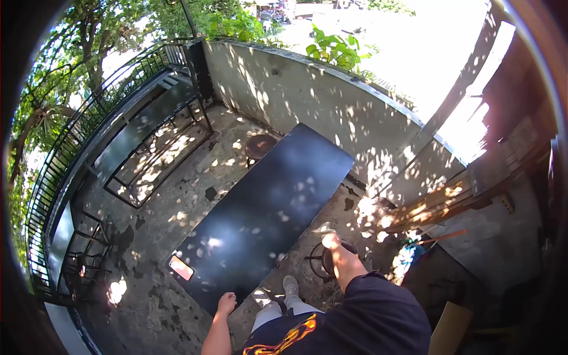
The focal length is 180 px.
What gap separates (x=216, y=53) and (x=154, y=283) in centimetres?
227.3

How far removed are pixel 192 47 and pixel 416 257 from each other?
316.3 cm

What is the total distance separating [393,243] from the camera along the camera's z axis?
57.26 inches

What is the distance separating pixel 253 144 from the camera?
4.613 ft

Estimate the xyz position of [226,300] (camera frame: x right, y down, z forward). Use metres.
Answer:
(-0.230, 0.470, 0.579)

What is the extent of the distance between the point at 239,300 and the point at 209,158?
4.864ft

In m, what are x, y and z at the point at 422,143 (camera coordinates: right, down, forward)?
(0.834, -0.228, 0.858)

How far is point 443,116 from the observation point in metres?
0.618

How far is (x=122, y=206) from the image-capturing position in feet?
4.767

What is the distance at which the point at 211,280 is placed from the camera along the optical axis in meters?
0.771

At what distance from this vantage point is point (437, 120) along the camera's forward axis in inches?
26.35

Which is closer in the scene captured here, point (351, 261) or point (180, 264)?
point (351, 261)

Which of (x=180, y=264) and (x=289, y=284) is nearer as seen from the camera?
(x=180, y=264)

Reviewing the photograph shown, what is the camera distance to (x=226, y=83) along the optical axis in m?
1.713

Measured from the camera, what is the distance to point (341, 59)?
1075 mm

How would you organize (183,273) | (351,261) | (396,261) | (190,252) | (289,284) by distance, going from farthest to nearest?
(396,261)
(289,284)
(190,252)
(183,273)
(351,261)

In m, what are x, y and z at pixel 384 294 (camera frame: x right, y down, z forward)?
(0.158, 0.179, 0.216)

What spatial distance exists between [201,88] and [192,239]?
5.825 ft

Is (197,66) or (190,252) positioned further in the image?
(197,66)

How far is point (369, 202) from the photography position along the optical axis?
161.5 cm

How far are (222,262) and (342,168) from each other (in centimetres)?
86.1

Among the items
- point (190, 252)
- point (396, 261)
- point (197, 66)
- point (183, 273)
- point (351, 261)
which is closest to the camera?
point (351, 261)

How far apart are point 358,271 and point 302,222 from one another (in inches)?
21.28
